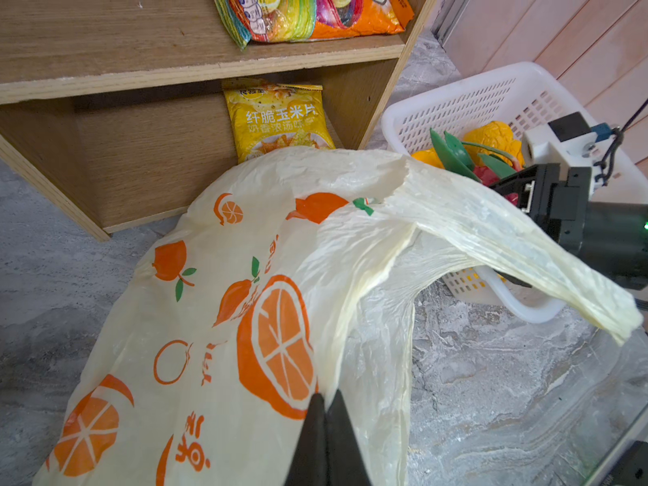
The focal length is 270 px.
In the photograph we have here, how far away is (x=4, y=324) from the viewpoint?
0.811ft

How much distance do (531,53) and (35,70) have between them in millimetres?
704

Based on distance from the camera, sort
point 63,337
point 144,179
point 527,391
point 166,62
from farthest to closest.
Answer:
point 527,391 > point 144,179 > point 63,337 > point 166,62

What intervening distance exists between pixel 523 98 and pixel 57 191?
0.614m

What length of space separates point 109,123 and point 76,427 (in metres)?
0.296

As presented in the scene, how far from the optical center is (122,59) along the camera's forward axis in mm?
174

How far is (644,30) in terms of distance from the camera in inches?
15.81

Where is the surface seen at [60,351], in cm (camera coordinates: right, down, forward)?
(-24.3, 9.3, 24.9)

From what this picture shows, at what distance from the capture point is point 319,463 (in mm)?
63

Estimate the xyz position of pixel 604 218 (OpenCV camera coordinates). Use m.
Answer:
(0.213, -0.017, 0.206)

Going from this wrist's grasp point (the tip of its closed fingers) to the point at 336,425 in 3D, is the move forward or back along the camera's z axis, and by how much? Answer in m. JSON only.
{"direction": "back", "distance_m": 0.018}

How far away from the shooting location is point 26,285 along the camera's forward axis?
0.860 ft

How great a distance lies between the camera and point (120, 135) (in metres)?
0.319

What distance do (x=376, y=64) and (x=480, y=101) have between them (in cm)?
21.4

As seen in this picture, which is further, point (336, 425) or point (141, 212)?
point (141, 212)

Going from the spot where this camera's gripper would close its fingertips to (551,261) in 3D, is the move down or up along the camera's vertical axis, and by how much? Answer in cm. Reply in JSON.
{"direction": "up", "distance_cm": 4.5}

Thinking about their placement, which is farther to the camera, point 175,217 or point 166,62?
point 175,217

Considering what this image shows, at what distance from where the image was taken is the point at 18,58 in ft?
0.518

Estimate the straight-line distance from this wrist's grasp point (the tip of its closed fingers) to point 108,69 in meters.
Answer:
0.214

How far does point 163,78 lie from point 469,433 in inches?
16.69

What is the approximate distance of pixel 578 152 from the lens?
24.4 cm

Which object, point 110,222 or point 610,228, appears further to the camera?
point 110,222

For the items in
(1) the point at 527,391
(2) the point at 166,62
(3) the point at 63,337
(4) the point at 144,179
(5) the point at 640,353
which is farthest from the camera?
(5) the point at 640,353

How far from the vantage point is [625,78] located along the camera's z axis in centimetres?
42.9

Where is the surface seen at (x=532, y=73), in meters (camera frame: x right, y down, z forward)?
(0.325, -0.246, 0.429)

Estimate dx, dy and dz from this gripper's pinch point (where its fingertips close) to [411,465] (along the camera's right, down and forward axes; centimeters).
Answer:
(9.2, 16.4, 18.5)

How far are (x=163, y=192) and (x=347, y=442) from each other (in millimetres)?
319
